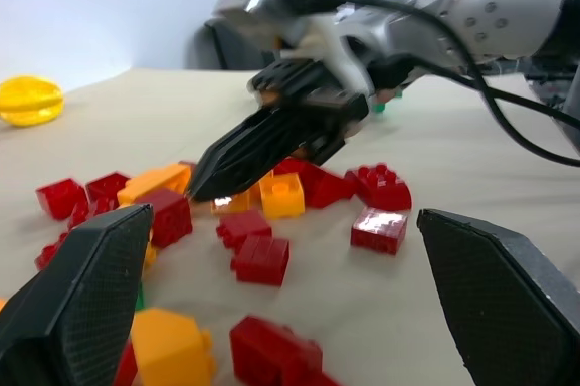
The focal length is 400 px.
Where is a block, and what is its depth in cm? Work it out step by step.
Location: (274, 360)
Edge pixels: (231, 330), (304, 379)
Size in the image = sqrt((304 - 231)**2 + (379 - 330)**2) = 88 px
Actual size ~ 3.9 cm
Distance = focal length * actual size / size in the image = 400 * 3.9 / 88 = 17.7 cm
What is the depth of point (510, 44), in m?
0.24
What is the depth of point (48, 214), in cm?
34.2
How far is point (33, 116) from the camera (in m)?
0.60
